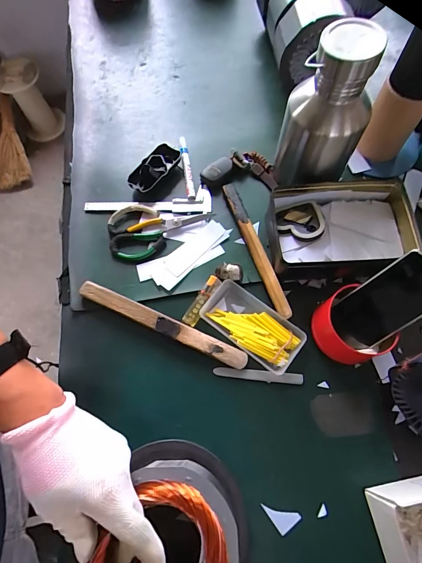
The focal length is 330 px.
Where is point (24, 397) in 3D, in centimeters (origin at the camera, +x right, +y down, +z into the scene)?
(-15.7, 9.8, 28.0)

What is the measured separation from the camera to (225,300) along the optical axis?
1.775 feet

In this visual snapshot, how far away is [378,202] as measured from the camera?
579mm

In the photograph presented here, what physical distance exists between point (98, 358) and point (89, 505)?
26.8 cm

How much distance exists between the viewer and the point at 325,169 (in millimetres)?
543

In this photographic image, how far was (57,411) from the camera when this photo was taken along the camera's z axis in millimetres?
293

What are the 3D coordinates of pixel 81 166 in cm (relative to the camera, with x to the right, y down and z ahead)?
(-25.3, -22.4, 64.4)

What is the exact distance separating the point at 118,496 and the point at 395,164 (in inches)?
27.80

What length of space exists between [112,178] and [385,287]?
2.624ft

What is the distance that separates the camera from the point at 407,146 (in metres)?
0.645

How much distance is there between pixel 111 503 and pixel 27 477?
0.235 ft

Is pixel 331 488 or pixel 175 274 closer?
pixel 331 488

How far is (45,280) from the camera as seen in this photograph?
1.361 metres

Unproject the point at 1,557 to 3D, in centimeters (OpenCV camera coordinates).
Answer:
(-24.8, 32.7, 39.2)

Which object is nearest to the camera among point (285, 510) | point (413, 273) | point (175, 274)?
point (285, 510)

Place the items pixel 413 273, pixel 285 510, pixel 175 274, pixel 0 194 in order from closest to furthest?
pixel 285 510 < pixel 175 274 < pixel 413 273 < pixel 0 194

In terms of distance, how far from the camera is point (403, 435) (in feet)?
1.536

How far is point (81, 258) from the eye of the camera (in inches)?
22.46

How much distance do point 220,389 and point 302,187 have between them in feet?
1.154

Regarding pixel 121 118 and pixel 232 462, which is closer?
pixel 232 462

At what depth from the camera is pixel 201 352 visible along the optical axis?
49.7 cm

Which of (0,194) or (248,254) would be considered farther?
(0,194)

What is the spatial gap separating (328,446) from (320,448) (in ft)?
0.039
